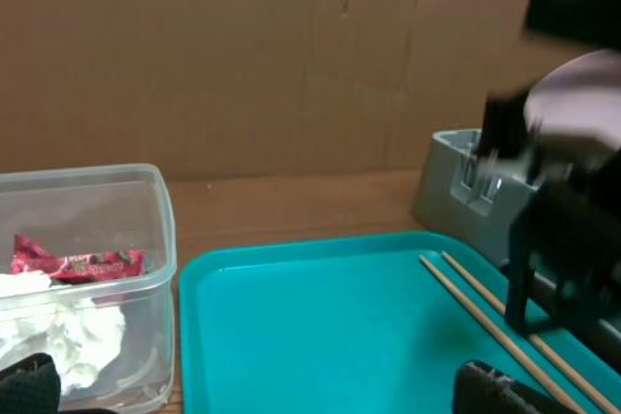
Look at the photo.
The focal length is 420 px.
Prompt: how far sideways is the red sauce packet located at (102,266) from the tool tip
Roughly is fine. Spell it out.
Response: Left thirteen centimetres.

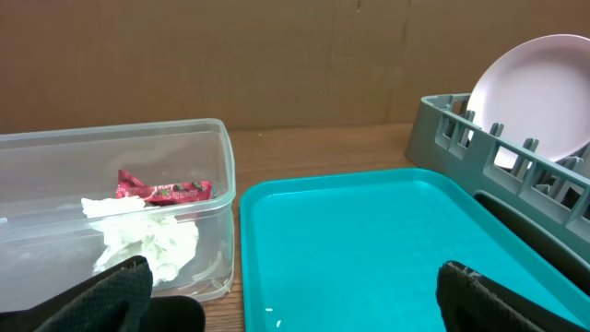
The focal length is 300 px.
Prompt: how far sideways is the red sauce packet located at (162,195) from the tool tip
Roughly is fine. Spell it out.
Response: Left fifteen centimetres.

